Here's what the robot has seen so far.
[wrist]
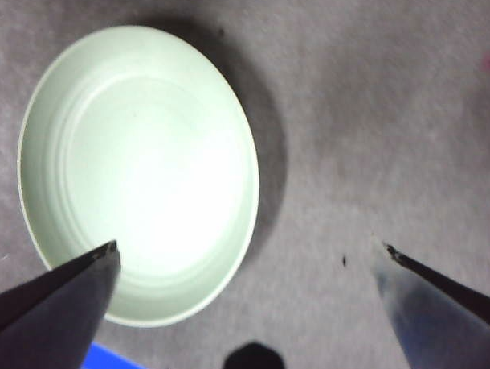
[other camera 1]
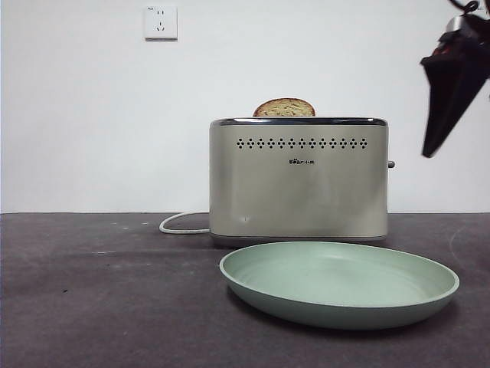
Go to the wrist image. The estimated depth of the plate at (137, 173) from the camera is 27.3 cm.
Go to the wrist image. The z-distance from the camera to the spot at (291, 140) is 23.3 cm.
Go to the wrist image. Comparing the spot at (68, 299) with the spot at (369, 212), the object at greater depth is the spot at (369, 212).
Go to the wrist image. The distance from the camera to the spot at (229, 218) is 24.9 cm.
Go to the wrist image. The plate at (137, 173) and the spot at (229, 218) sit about 8.1 cm from each other.
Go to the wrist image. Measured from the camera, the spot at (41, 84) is 26.4 cm away.
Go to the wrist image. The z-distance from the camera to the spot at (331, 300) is 23.2 cm.
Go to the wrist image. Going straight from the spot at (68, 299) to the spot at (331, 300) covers 17.4 cm.
